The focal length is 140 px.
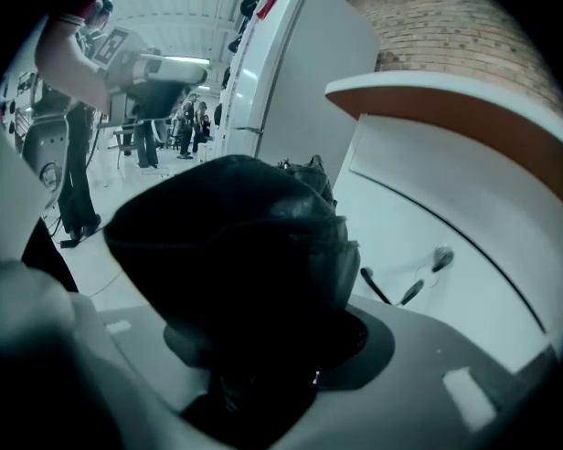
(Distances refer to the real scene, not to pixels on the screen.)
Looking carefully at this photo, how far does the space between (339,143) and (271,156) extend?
0.383m

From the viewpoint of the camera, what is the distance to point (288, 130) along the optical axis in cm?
44.7

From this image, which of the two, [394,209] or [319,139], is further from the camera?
[319,139]

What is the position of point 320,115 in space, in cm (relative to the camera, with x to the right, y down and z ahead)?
(16.1, -44.9, 46.4)

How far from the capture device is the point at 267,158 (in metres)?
0.478

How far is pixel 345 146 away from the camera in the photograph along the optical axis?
634 mm

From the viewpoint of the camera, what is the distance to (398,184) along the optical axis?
0.118 metres

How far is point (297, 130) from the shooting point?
1.517 feet

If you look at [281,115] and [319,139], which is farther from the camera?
[319,139]

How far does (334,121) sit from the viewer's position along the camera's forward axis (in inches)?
20.21

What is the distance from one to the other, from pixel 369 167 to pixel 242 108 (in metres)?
0.543

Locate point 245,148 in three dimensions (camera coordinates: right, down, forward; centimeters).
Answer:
(-12.1, -25.9, 41.9)

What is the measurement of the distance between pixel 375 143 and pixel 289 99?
42.4cm

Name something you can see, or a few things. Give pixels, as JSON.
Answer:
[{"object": "umbrella", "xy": [234, 241]}]

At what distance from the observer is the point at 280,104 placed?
14.85 inches

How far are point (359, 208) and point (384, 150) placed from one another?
0.077 m

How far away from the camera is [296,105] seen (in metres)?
0.401

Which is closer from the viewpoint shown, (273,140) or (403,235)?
(403,235)
